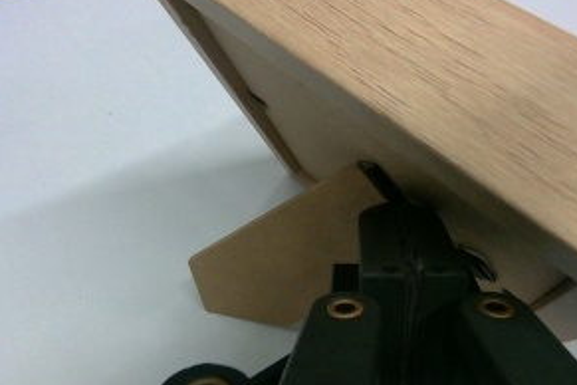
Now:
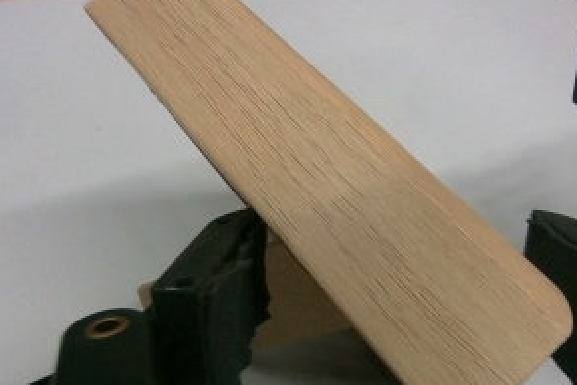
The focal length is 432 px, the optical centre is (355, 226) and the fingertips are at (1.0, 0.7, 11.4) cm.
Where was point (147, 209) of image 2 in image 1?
[177, 186]
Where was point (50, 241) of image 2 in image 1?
[82, 234]
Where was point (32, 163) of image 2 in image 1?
[47, 157]
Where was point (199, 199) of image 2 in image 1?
[230, 168]
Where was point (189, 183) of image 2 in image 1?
[216, 154]
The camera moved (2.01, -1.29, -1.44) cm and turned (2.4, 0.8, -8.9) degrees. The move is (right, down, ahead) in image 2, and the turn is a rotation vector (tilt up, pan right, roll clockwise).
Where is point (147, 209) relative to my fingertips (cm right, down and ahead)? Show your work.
Match in image 1: (177, 186)
Lens distortion: small
Without the rotation = (177, 186) rotated by (-2.4, -0.8, 8.9) degrees = (178, 176)
Parallax in y = 176 - 209 = -33 px
Pixels from centre = 176 - 226 = -50 px
Depth = (focal length × move down - pixels from centre × move ahead) / parallax = (432 × (-1.29) - (-50) × (-1.44)) / (-33) = (-557.28 - 72) / (-33) = -629.28 / (-33) = 19.1 cm
Right of the camera = (x - centre x) × depth / focal length = (147 - 355) × 19.1 / 432 = -9.2 cm
Down from the camera = (y - centre y) × depth / focal length = (209 - 226) × 19.1 / 432 = -0.8 cm
Offset = (right, down, depth) - fingertips = (-9.2, -0.8, 19.1) - (1.0, 0.7, 11.4) = (-10.2, -1.5, 7.7) cm
Between the fingers? no
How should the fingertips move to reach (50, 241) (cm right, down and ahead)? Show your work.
Match in image 1: (82, 234)
Lens distortion: small
Without the rotation = (82, 234) rotated by (-2.4, -0.8, 8.9) degrees = (74, 209)
Parallax in y = 209 - 241 = -32 px
Pixels from centre = 209 - 226 = -17 px
Depth = (focal length × move down - pixels from centre × move ahead) / parallax = (432 × (-1.29) - (-17) × (-1.44)) / (-32) = (-557.28 - 24.48) / (-32) = -581.76 / (-32) = 18.2 cm
Right of the camera ≈ -13.0 cm
Down from the camera ≈ 0.6 cm
Offset = (right, down, depth) - fingertips = (-13.0, 0.6, 18.2) - (1.0, 0.7, 11.4) = (-14.0, -0.1, 6.8) cm
Between the fingers? no
